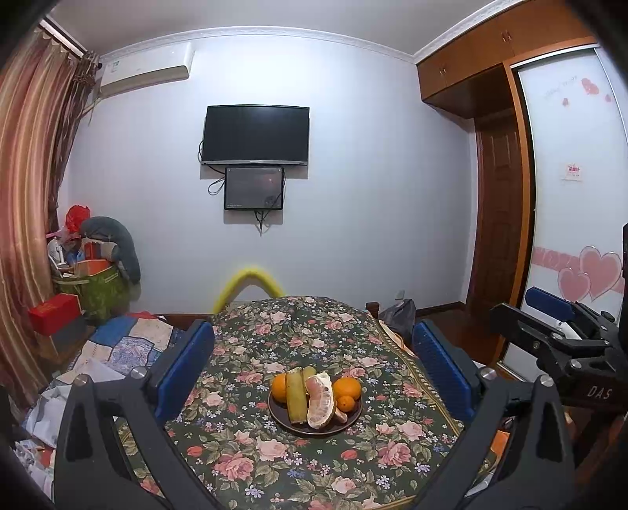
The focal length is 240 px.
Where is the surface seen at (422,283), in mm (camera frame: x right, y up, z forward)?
(1010, -281, 2099)

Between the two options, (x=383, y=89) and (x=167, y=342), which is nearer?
(x=167, y=342)

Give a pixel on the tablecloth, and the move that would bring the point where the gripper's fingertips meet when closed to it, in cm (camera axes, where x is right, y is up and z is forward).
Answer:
[243, 443], offset (-12.2, -29.5, 17.6)

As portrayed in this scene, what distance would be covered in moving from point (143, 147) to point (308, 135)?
124.8 centimetres

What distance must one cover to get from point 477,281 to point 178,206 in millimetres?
2718

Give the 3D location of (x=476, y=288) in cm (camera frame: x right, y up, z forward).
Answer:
(163.9, -36.4, 204.0)

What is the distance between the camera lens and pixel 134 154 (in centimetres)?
132.1

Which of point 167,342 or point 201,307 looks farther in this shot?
point 201,307

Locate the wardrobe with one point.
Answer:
(569,196)

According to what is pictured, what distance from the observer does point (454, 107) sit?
5.598ft

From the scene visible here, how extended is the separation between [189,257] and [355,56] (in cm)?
214.2

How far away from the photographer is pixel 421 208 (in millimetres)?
1944

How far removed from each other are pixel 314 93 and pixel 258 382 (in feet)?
6.097

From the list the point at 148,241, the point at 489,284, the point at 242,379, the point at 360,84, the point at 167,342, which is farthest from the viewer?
the point at 489,284

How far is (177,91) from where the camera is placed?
1308mm

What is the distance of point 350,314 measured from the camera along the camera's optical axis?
0.910m

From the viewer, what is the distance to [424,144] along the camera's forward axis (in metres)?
1.845

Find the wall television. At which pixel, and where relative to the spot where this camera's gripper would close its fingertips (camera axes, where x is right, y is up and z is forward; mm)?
(255,133), offset (-401, 842, 1331)

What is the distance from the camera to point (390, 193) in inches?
72.64

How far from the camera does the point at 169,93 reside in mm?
1293
